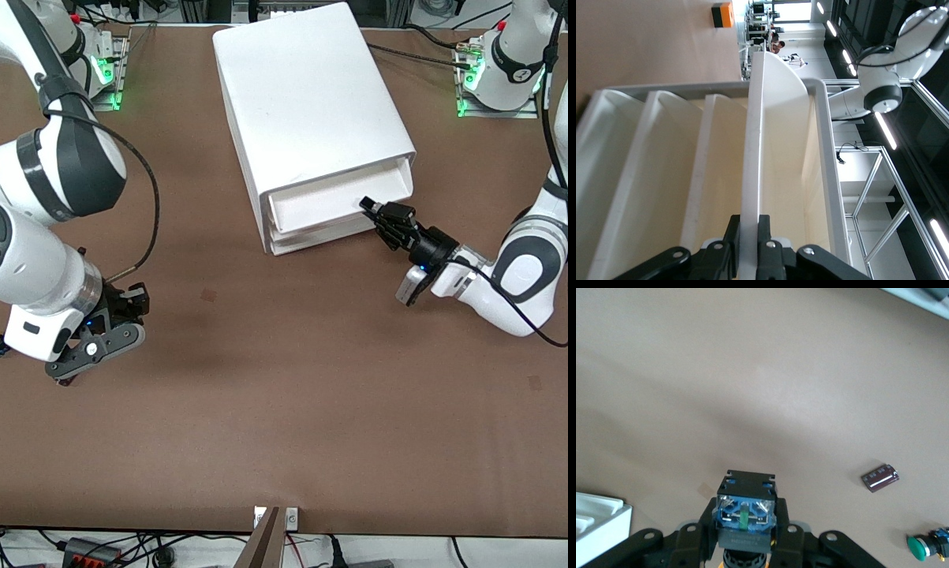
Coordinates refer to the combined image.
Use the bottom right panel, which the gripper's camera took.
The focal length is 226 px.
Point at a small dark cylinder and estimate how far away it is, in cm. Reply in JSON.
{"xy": [881, 478], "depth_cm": 38.2}
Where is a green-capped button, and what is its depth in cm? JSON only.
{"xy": [924, 546], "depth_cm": 38.6}
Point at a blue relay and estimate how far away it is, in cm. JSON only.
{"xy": [745, 512], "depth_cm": 13.7}
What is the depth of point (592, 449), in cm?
44.2
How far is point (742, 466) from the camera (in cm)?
42.3
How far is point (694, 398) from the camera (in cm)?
41.6
